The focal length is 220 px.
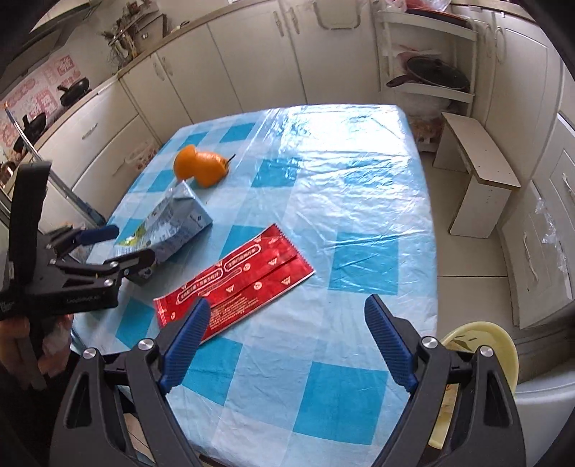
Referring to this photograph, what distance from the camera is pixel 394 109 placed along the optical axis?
0.295 metres

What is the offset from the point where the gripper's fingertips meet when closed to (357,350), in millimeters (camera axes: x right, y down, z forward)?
(48, 41, 7)

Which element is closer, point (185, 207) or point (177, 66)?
point (185, 207)

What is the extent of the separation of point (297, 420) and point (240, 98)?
50.70 inches

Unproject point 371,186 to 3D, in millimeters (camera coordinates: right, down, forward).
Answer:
(88, -58, 218)

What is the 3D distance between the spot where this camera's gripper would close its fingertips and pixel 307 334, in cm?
4.3

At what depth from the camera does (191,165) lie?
27.3 centimetres

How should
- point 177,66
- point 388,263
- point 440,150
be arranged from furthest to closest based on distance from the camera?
point 177,66 > point 440,150 > point 388,263

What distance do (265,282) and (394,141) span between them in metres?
0.243

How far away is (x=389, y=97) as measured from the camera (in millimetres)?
675

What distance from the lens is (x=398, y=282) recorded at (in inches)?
6.12

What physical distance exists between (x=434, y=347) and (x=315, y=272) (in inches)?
4.83

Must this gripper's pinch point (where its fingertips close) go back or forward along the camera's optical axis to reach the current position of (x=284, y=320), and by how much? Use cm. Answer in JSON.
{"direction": "forward", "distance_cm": 3.5}

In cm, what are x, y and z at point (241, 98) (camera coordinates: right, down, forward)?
(-25.2, -77.4, 100.2)

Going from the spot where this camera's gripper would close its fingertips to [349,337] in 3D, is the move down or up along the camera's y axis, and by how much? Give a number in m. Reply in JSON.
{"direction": "down", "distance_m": 0.033}

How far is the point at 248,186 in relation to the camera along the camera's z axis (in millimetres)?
265

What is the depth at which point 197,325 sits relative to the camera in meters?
0.095

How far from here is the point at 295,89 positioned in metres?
0.903

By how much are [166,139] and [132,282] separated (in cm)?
150.3

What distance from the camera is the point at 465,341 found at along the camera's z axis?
304 millimetres

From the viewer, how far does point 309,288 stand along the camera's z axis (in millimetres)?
174

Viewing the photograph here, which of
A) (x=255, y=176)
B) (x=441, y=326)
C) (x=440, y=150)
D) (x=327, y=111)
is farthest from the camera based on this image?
(x=440, y=150)

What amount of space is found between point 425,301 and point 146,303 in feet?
0.894

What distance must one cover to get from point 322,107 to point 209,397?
0.437 metres

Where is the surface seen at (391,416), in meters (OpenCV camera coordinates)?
(0.070, 0.117, 0.100)

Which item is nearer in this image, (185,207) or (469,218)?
(185,207)
